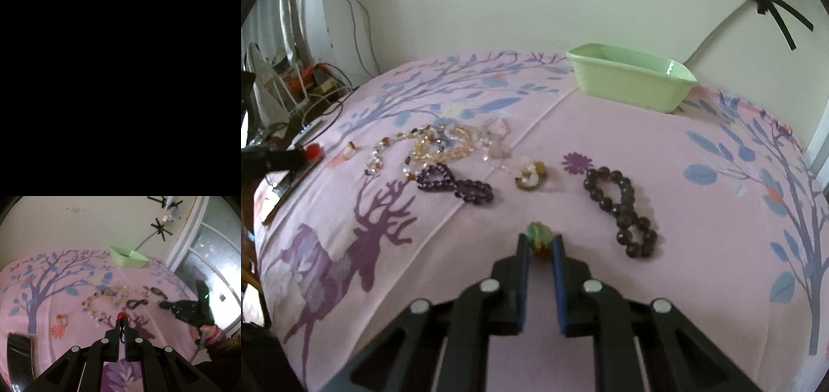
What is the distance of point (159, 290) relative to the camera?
356 mm

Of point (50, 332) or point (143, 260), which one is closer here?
point (50, 332)

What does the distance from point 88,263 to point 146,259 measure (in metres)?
0.286

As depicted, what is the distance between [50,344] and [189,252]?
921 millimetres

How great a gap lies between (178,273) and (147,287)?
55.1 centimetres

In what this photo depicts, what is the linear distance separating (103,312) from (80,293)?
7.9cm

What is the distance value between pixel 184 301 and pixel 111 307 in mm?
231

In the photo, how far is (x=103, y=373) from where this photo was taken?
0.117 meters

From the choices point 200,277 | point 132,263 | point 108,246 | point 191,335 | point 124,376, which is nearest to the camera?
point 124,376

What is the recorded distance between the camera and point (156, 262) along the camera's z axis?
0.654 meters

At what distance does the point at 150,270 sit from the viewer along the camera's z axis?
49.2cm

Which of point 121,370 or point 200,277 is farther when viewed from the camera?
point 200,277

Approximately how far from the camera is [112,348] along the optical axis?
65mm

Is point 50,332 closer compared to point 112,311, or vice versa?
point 50,332

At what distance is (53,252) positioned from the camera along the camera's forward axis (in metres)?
0.346

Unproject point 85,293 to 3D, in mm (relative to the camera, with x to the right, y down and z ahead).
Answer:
(-90, -3, 235)

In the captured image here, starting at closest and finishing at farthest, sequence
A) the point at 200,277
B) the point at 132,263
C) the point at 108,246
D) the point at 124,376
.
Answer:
the point at 124,376, the point at 132,263, the point at 108,246, the point at 200,277

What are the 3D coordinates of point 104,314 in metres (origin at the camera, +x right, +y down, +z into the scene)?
(-0.037, 0.045, 0.207)

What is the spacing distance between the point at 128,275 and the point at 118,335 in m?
0.306

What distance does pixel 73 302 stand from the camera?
0.663ft

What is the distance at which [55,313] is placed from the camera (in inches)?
6.52

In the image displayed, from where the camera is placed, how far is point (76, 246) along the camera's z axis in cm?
39.2

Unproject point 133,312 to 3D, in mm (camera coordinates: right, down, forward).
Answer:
(34, 47, 237)
